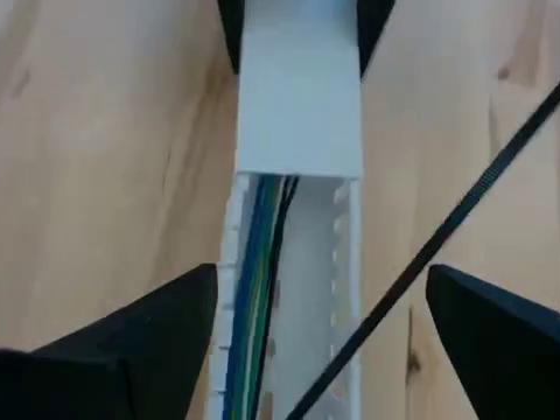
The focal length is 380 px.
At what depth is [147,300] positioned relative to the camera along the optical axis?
0.255 ft

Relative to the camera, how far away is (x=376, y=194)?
0.203 meters

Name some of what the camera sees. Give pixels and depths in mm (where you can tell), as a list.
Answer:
- tray (338, 252)
- snagged ziptie (457, 218): 202 mm

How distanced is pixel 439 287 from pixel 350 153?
71 mm

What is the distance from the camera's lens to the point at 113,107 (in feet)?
0.636

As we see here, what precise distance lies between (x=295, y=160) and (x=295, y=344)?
0.087 m

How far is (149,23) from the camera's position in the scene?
0.688ft

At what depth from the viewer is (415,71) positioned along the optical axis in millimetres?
228

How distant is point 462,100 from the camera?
0.227m

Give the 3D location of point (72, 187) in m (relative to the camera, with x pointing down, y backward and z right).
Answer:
(-0.011, -0.180, -0.100)

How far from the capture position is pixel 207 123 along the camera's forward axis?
199 millimetres

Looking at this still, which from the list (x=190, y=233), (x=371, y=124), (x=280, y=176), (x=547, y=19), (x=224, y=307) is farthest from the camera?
(x=547, y=19)

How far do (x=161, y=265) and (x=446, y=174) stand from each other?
0.524 ft

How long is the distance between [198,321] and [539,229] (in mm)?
207

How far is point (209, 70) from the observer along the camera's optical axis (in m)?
0.208

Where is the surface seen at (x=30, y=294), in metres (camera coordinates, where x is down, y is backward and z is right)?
(0.038, -0.165, -0.111)

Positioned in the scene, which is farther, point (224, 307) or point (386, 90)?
point (386, 90)

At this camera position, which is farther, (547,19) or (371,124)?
(547,19)
